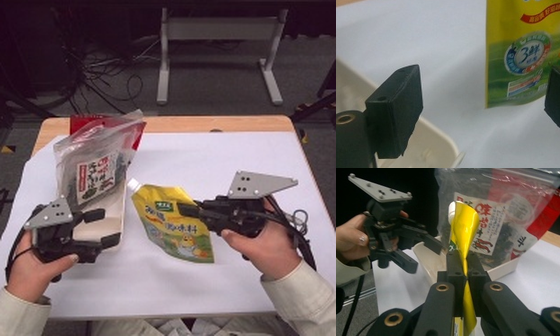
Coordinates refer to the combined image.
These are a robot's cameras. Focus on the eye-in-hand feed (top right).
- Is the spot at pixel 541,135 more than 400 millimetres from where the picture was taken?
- no
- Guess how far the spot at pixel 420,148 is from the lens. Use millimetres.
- around 201 millimetres
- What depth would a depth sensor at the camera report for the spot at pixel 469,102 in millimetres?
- around 268 millimetres
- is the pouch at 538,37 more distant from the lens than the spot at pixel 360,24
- no
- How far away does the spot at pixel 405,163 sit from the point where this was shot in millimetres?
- around 198 millimetres
